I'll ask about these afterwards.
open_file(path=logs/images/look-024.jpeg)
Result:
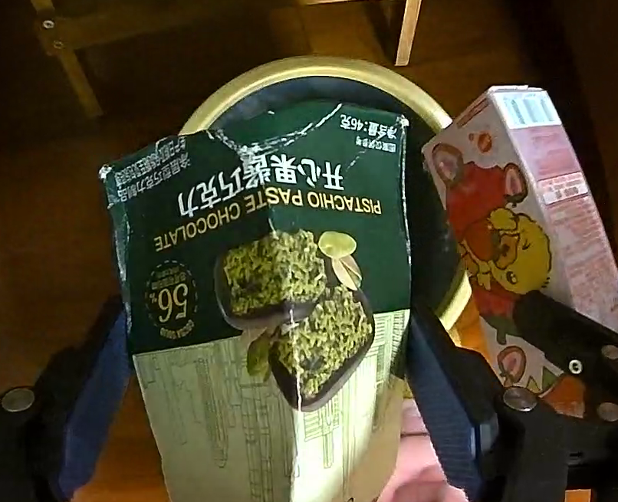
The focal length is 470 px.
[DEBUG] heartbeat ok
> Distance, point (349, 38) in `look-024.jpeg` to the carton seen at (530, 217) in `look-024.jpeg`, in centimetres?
46.7
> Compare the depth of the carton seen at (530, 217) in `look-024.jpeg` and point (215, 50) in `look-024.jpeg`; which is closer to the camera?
carton seen at (530, 217) in `look-024.jpeg`
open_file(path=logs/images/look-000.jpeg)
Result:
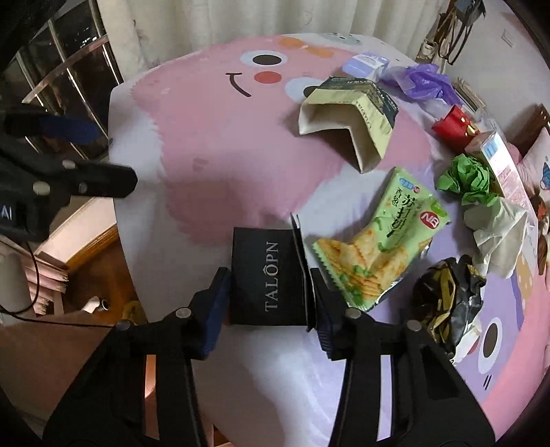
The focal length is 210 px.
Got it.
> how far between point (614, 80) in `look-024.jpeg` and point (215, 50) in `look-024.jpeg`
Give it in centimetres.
45.4
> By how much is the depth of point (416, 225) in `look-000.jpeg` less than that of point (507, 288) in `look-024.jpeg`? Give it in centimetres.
3.9
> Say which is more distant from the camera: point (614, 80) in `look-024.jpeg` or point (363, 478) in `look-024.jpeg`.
point (614, 80) in `look-024.jpeg`
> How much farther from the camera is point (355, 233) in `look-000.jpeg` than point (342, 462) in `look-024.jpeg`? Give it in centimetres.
4.1
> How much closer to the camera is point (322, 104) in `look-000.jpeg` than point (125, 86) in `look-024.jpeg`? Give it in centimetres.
36.2
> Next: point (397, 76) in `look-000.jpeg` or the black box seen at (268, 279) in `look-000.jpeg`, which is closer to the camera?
black box seen at (268, 279) in `look-000.jpeg`
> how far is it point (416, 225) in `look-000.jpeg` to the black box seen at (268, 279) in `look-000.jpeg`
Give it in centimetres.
10.5
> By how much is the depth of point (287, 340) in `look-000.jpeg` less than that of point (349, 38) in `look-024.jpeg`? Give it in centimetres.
43.3
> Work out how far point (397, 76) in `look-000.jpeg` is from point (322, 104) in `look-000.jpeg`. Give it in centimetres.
16.1
